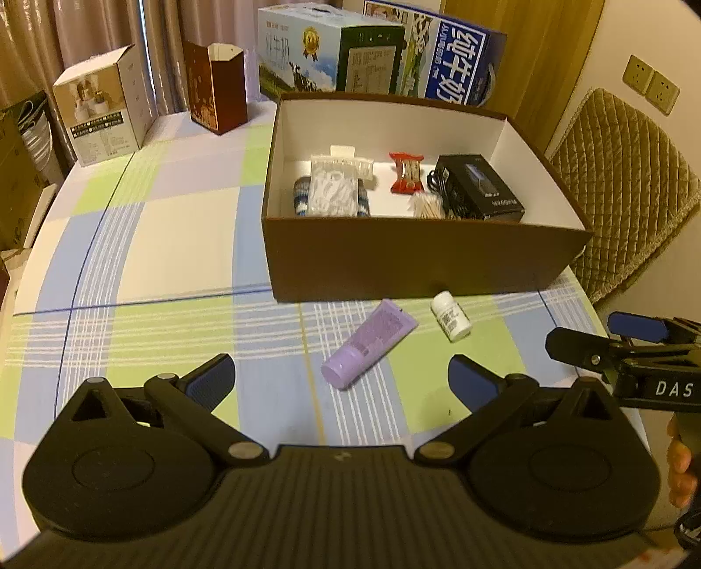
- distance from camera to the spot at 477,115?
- 41.0 centimetres
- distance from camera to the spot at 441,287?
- 33.6 centimetres
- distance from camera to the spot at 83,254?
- 34.0 centimetres
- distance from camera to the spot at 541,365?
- 30.7 centimetres
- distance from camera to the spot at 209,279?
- 34.1 centimetres
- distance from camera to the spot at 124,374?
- 26.6 centimetres
